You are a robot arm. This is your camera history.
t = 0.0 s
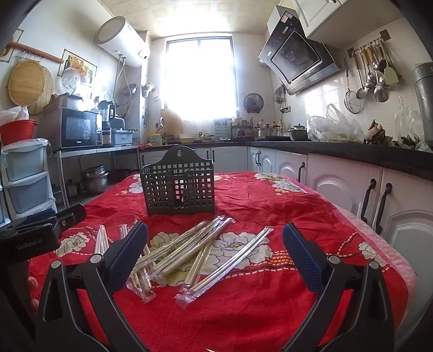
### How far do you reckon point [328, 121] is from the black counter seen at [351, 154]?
258 mm

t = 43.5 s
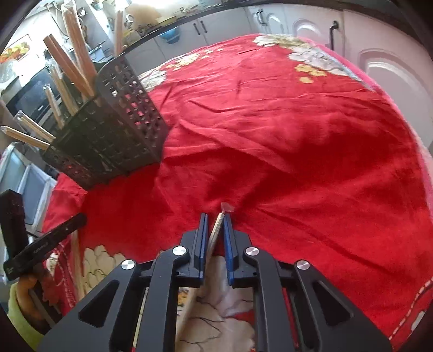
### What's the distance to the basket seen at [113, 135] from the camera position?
140 mm

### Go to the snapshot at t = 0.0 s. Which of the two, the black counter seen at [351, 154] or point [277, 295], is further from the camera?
the black counter seen at [351, 154]

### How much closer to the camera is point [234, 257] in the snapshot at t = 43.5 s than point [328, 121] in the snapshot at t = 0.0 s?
447 mm

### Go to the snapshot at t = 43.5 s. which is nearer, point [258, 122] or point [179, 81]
point [258, 122]

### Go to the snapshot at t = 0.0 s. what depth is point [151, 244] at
258 mm

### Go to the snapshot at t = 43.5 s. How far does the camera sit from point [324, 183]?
105 mm

